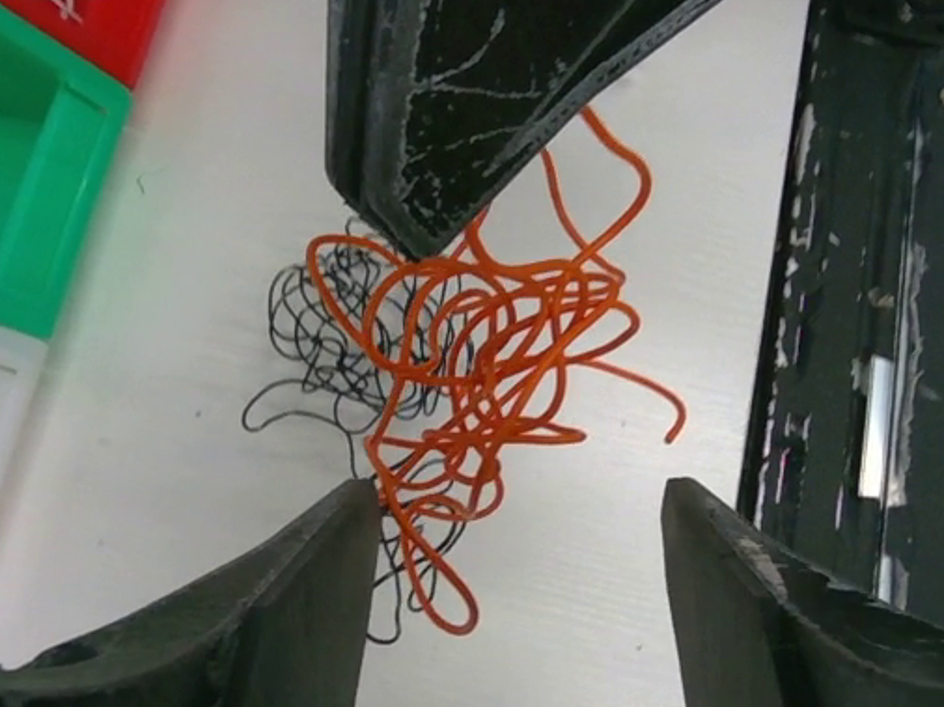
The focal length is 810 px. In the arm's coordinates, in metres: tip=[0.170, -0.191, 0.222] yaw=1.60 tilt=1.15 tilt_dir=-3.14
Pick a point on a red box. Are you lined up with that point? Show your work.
Red box: pixel (118, 8)
Going straight down, the gripper lands at: (494, 564)
Error right in the picture ≈ -0.170 m
Error up in the picture ≈ 0.239 m
Picture right, in the arm's axes = (cos(yaw), sin(yaw)) = (cos(1.60), sin(1.60)) = (-0.029, 1.000)
Picture up, in the arm's axes = (-sin(yaw), cos(yaw)) = (-1.000, -0.029)
Move = error right × picture right + error up × picture up = -0.170 × (-0.029, 1.000) + 0.239 × (-1.000, -0.029) = (-0.234, -0.177) m
New position = tip + move = (0.170, -0.191) + (-0.234, -0.177) = (-0.064, -0.368) m
Distance to move = √((-0.234)² + (-0.177)²) = 0.293 m
Lined up (within 0.02 m)? 0.293 ≥ 0.02, so no
